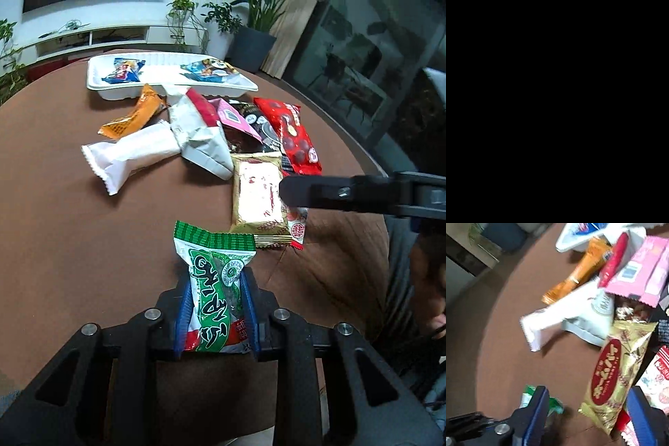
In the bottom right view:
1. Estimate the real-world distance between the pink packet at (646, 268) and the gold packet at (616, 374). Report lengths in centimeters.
approx 8.7 centimeters
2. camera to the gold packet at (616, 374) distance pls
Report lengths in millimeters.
It's about 139 millimeters away.
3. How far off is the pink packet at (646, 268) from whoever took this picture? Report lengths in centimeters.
15.2 centimeters from the camera.
